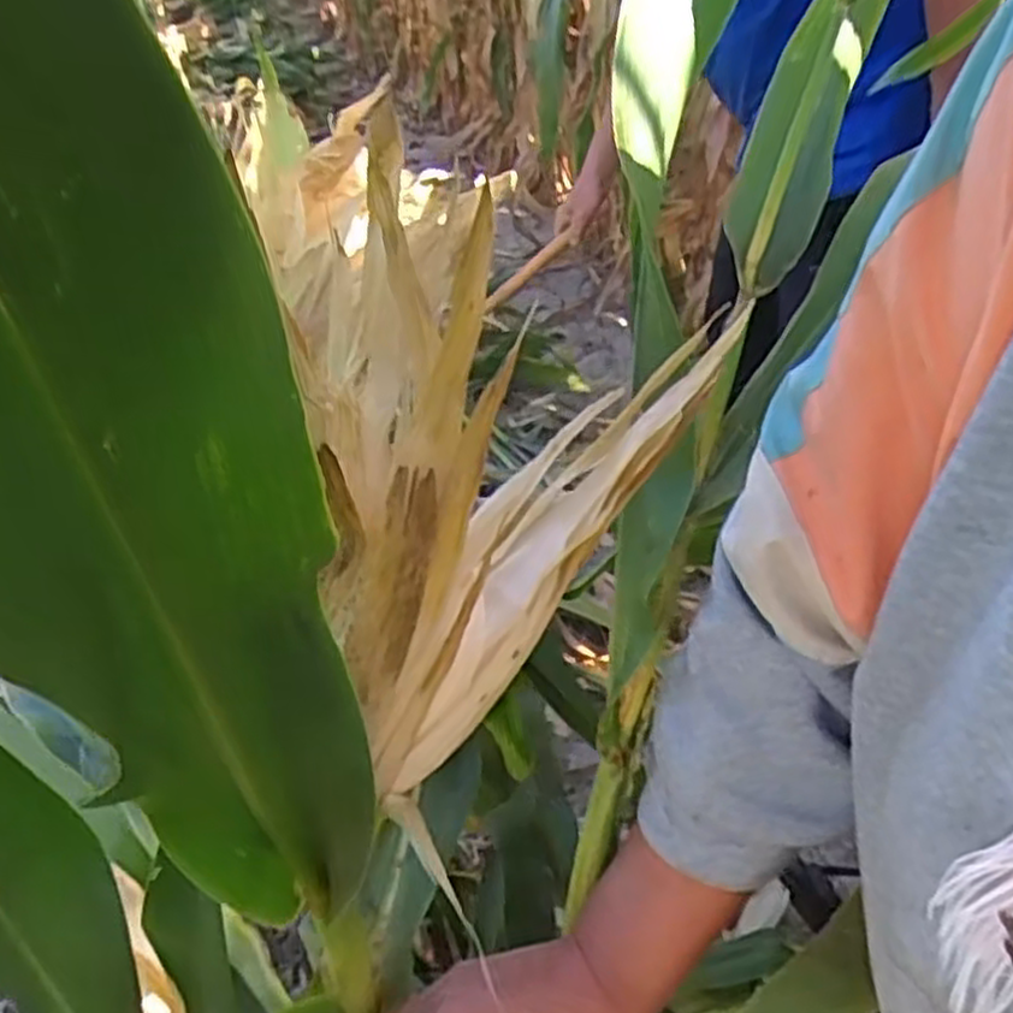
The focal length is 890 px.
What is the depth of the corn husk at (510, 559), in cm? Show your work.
Edge pixels: (740, 316), (449, 900)
Real span: about 21.2 cm
Apparent span = sqrt((740 - 449)^2 + (900 - 316)^2) = 652 px
Distance = focal length * real span / apparent span = 890 * 21.2 / 652 = 28.9 cm
